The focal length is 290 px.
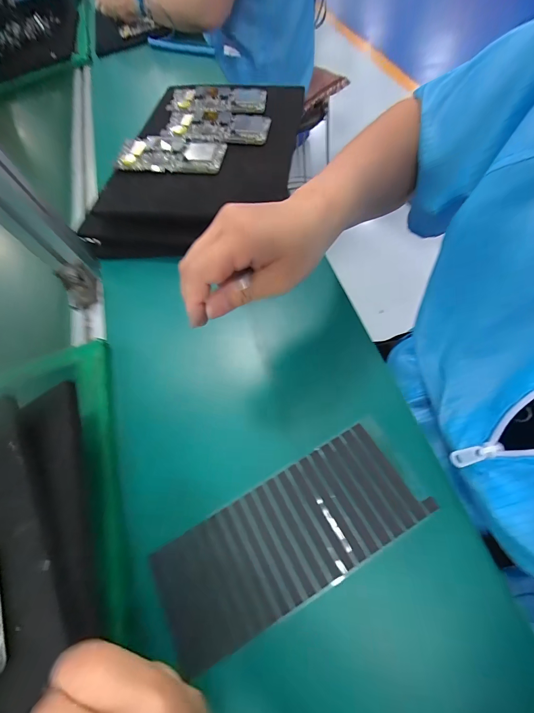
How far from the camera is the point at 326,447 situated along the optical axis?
0.281 m

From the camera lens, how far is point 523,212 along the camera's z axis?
189mm

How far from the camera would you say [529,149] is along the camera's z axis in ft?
0.569

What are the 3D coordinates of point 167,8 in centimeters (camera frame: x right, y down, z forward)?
(-25.5, -89.6, 75.6)

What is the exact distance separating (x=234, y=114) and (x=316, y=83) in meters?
0.656

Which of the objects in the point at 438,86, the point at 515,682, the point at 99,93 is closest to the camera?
the point at 515,682

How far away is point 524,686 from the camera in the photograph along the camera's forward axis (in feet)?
0.654

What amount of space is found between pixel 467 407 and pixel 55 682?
0.958 feet

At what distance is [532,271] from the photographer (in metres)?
0.195

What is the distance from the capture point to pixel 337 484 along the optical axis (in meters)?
0.268

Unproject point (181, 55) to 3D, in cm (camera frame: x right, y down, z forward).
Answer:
(-19.3, -67.6, 66.0)

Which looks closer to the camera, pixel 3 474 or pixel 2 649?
pixel 2 649

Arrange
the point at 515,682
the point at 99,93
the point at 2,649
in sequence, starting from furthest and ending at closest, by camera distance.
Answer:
the point at 99,93 → the point at 515,682 → the point at 2,649

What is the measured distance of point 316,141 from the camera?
1.173 metres

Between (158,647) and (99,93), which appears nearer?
(158,647)

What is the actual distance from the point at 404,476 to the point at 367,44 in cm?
232.2

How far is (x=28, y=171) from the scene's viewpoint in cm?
83.9

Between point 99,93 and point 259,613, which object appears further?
point 99,93

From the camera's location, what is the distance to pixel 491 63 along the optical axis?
22.7cm

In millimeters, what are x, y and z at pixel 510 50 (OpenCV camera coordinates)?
(176, -221, 212)

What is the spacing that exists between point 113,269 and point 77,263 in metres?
0.044

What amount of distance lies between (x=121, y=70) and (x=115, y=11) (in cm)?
11.7

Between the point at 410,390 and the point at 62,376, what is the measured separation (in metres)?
0.395
